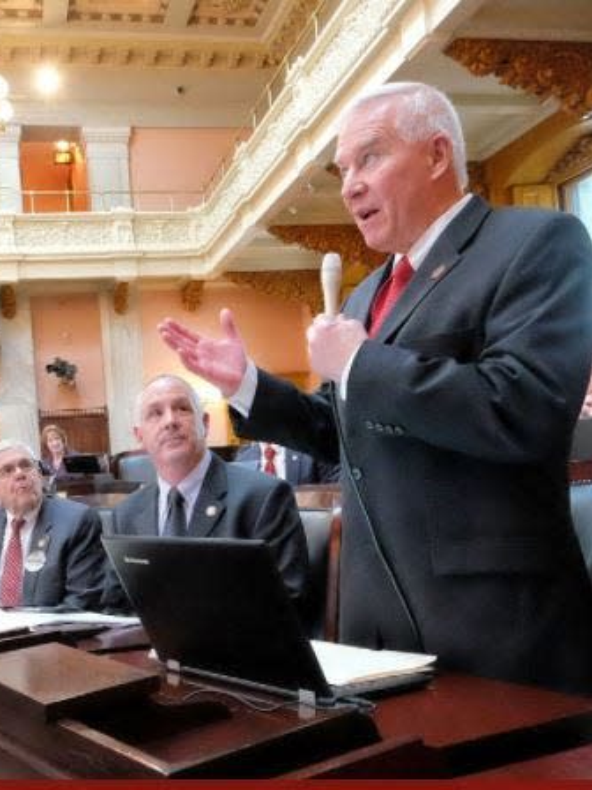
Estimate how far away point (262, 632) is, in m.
1.05
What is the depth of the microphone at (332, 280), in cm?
122.4
